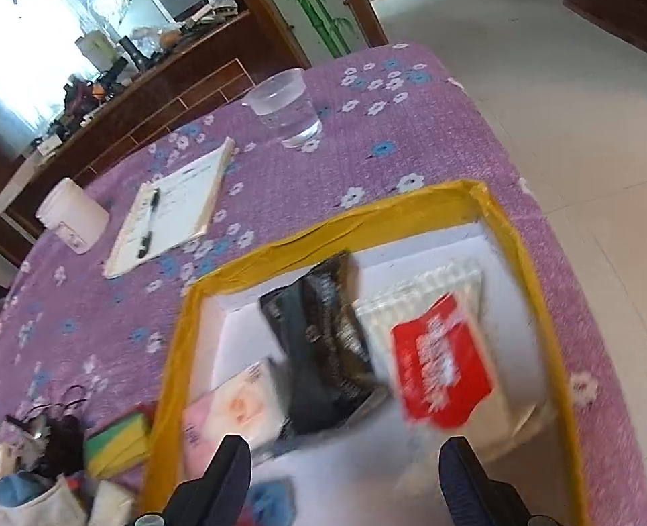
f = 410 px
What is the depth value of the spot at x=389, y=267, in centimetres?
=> 27.4 cm.
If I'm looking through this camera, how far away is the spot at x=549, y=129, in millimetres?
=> 1398 mm.
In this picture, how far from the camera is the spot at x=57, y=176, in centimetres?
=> 121.8 cm.
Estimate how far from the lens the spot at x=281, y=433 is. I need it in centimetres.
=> 20.1 cm.
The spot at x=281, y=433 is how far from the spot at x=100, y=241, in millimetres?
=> 527 mm.
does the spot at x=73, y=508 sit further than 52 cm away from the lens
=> No.
